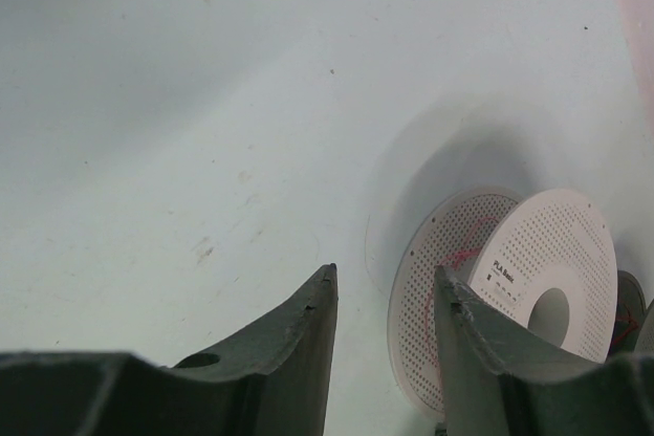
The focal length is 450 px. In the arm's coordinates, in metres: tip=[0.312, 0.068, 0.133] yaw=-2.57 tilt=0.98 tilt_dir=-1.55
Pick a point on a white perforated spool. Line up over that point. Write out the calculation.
White perforated spool: pixel (484, 202)
Where the gripper would land: (248, 240)
Offset right in the image ≈ 0.194 m
Offset up in the image ≈ 0.015 m
Image right, in the arm's axes = (cos(yaw), sin(yaw)) = (cos(-2.57), sin(-2.57)) = (-0.841, -0.541)
Image up, in the arm's axes = (-sin(yaw), cos(yaw)) = (0.541, -0.841)
Move = offset right × image right + offset up × image up = 0.194 × (-0.841, -0.541) + 0.015 × (0.541, -0.841) = (-0.155, -0.118) m
Goal = tip + move = (0.312, 0.068) + (-0.155, -0.118) = (0.157, -0.050) m
Length of the move = √((-0.155)² + (-0.118)²) = 0.195 m
Lined up before moving (within 0.02 m)? 0.195 ≥ 0.02, so no
